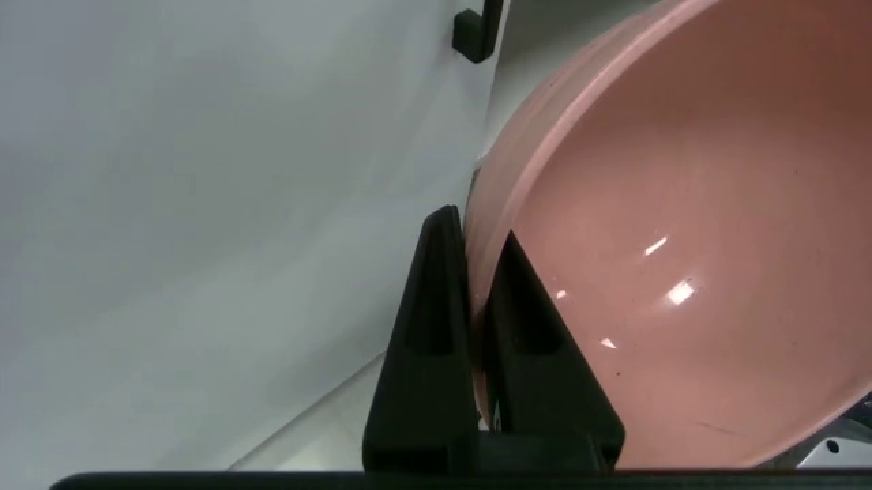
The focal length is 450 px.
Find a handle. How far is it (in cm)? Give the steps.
Pixel: (477, 27)
Edge pixels: (454, 25), (498, 33)
Size in the image = sqrt((498 - 454)^2 + (33 - 25)^2) = 45 px
Physical size ≈ 2.3 cm
Depth = focal length * physical size / size in the image = 450 * 2.3 / 45 = 23.0 cm
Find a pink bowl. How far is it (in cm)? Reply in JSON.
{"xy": [673, 181], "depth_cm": 15.9}
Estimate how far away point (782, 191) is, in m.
0.154
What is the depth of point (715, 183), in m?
0.159
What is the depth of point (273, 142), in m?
0.205
